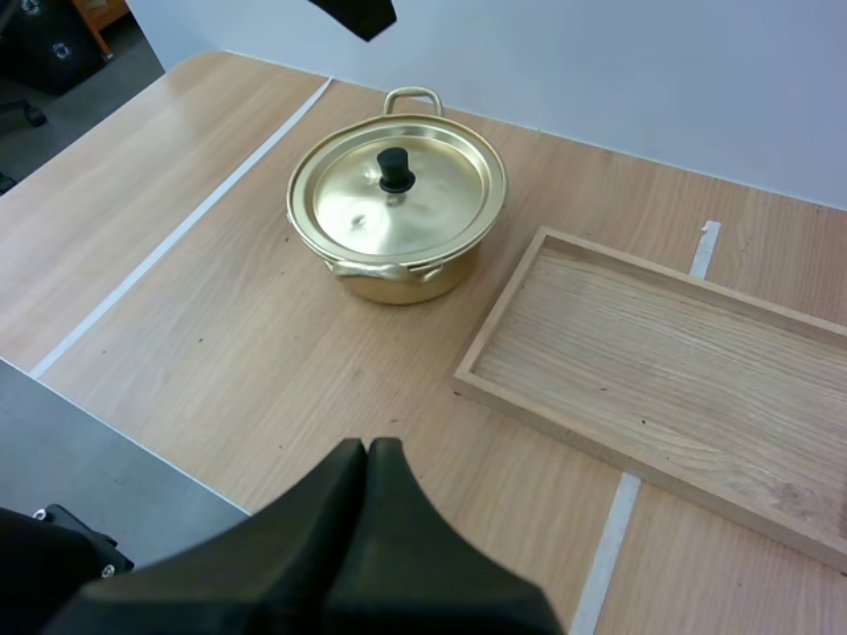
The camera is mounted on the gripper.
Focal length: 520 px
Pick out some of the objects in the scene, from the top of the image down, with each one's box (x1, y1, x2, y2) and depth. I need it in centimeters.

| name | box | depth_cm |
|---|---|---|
| gold metal pot | [287, 87, 507, 304] | 37.8 |
| wooden tray | [457, 228, 847, 572] | 34.6 |

